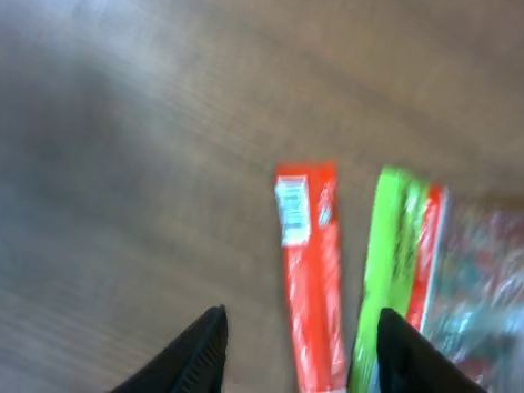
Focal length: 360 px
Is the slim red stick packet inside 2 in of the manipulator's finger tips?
nope
